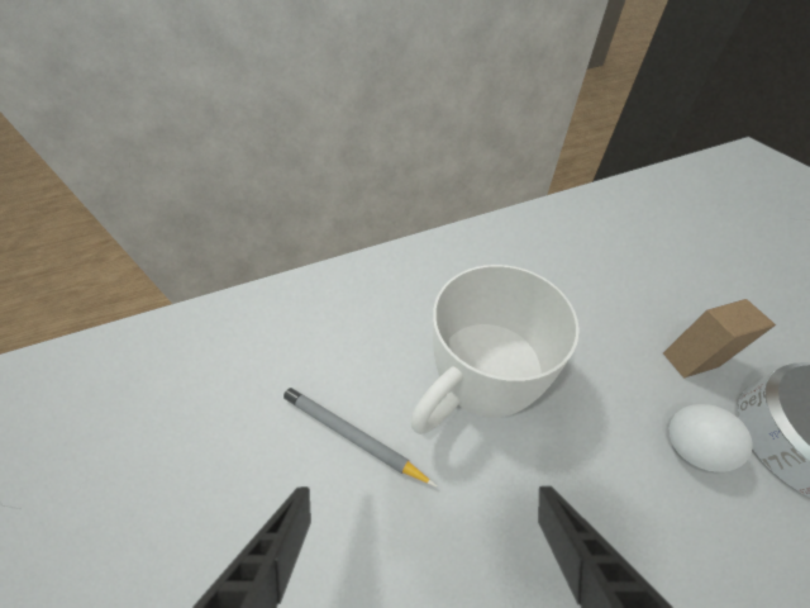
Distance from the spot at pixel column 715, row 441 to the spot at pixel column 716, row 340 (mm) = 68
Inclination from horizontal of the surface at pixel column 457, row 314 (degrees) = 84
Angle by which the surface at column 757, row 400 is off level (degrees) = 90
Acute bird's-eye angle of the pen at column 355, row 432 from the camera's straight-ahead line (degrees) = 56
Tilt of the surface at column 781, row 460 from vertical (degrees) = 0
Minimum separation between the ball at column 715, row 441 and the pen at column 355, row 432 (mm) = 153
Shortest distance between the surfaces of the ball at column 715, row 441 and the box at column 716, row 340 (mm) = 33
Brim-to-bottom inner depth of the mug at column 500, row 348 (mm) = 64
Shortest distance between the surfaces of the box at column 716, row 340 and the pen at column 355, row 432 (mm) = 203
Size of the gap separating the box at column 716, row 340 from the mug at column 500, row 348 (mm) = 95
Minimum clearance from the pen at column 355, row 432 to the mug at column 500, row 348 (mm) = 22
